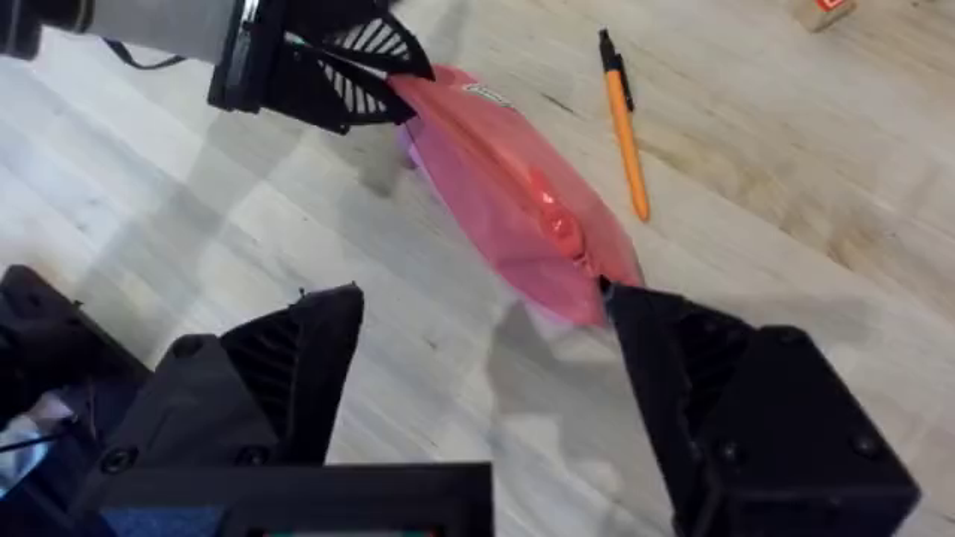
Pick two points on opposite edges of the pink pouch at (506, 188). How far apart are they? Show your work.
Real size ~ 18.1 cm
Edges: (405, 76), (598, 290)
Size in pixels = sqrt((598 - 405)**2 + (290 - 76)**2) = 288 px
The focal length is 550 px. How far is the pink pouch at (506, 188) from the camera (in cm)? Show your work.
Distance from the camera = focal length * real size / size in pixels = 550 * 18.1 / 288 = 34.6 cm
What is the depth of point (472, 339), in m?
0.42
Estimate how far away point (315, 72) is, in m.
0.32
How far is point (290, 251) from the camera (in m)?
0.46
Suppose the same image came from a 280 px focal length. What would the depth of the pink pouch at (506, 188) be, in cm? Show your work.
Distance from the camera = focal length * real size / size in pixels = 280 * 18.1 / 288 = 17.6 cm
